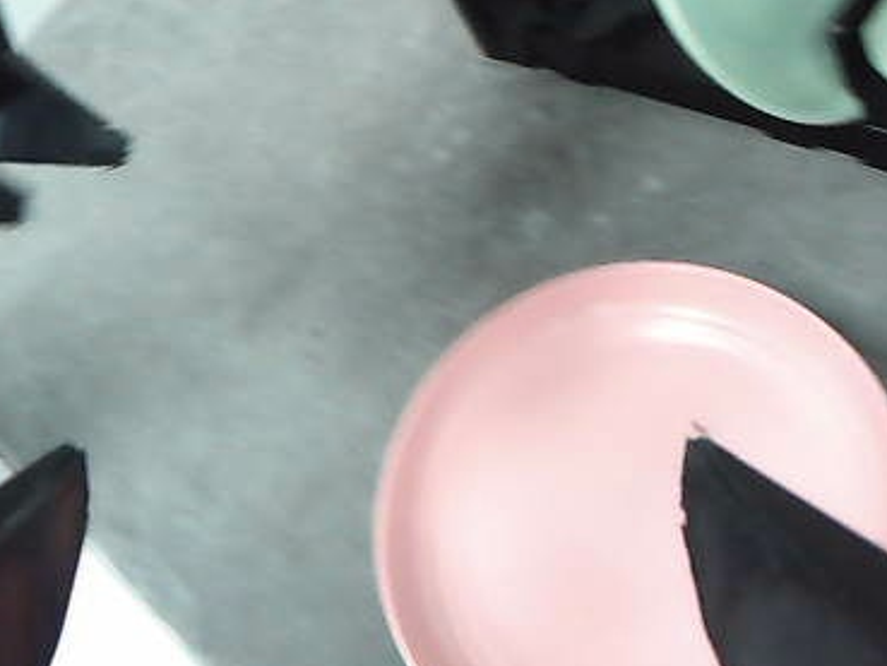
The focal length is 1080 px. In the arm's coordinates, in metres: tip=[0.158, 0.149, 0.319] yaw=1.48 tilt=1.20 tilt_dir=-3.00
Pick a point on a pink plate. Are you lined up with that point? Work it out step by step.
Pink plate: at (537, 587)
Going straight down, the gripper lands: below the image
Gap right in the image ≈ -0.093 m
Gap up in the image ≈ 0.127 m
Image right, in the arm's axes = (cos(yaw), sin(yaw)) = (cos(1.48), sin(1.48)) = (0.091, 0.996)
Image up, in the arm's axes = (-sin(yaw), cos(yaw)) = (-0.996, 0.091)
Move = gap right × image right + gap up × image up = -0.093 × (0.091, 0.996) + 0.127 × (-0.996, 0.091) = (-0.135, -0.081) m
New position = tip + move = (0.158, 0.149) + (-0.135, -0.081) = (0.023, 0.068) m
Distance to move = √((-0.135)² + (-0.081)²) = 0.157 m
Lined up (within 0.02 m)? 0.157 ≥ 0.02, so no
